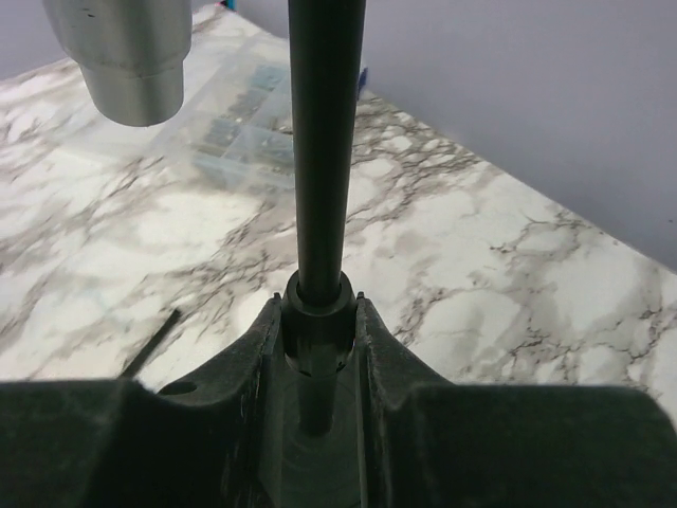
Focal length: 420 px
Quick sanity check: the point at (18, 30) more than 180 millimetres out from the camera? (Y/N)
Y.

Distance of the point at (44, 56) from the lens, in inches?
18.9 inches.

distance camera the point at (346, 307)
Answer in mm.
119 millimetres.

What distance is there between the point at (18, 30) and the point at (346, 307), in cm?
55.2 centimetres.

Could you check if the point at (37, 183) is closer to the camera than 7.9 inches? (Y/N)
N.

